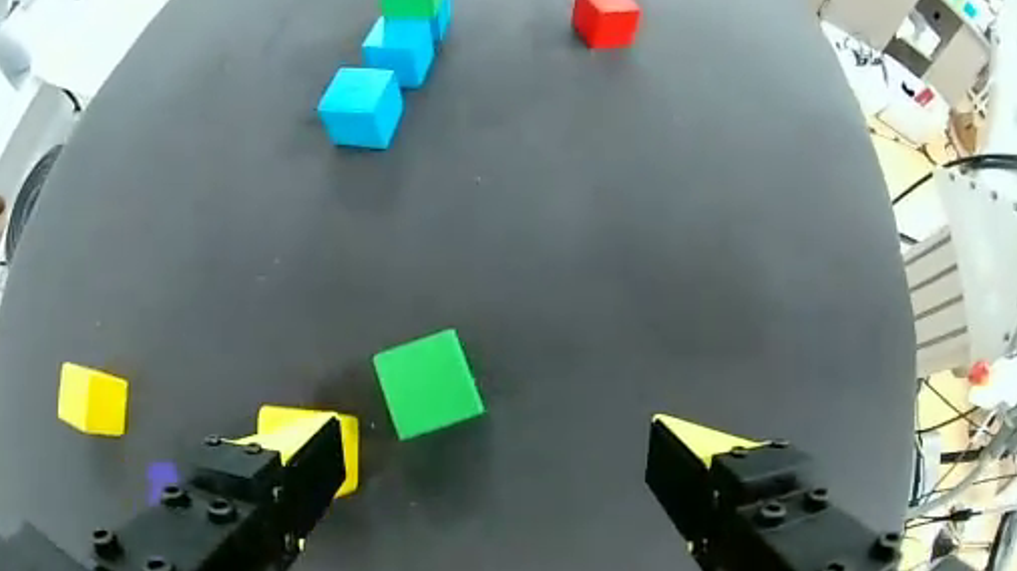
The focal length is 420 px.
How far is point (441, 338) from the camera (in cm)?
14.1
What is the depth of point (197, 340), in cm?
16.6
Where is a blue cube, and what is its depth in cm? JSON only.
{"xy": [360, 107], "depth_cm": 17.9}
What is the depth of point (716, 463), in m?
0.07
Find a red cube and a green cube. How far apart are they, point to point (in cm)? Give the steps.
Red cube: at (605, 15), depth ≈ 21.0 cm
Green cube: at (427, 383), depth ≈ 13.6 cm
Difference in the image plane ≈ 20.5 cm
Depth difference = 21.0 − 13.6 = 7.4 cm
Total distance = √(difference in the image plane² + depth difference²) = √(20.5² + 7.4²) = 21.8 cm
